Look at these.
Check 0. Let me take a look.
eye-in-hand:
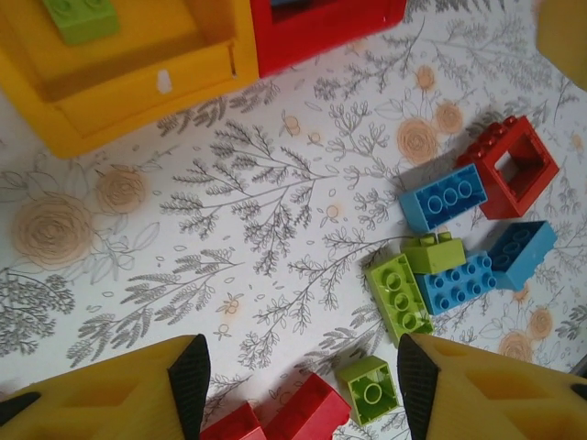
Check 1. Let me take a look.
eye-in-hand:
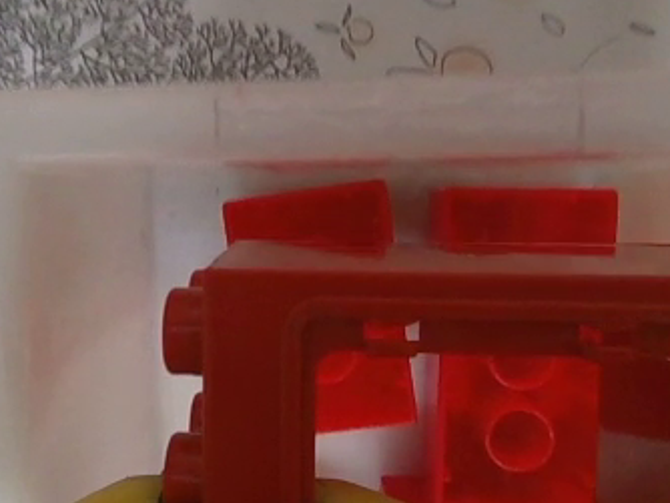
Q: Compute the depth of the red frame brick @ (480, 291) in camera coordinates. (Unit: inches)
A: 3.1 inches.
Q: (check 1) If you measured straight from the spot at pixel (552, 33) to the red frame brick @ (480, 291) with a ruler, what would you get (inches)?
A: 4.5 inches.
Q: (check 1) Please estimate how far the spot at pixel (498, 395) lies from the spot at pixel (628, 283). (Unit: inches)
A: 2.9 inches.
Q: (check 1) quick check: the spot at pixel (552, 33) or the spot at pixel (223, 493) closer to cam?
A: The spot at pixel (223, 493).
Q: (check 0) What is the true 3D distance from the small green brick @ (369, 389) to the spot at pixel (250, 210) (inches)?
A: 5.7 inches.
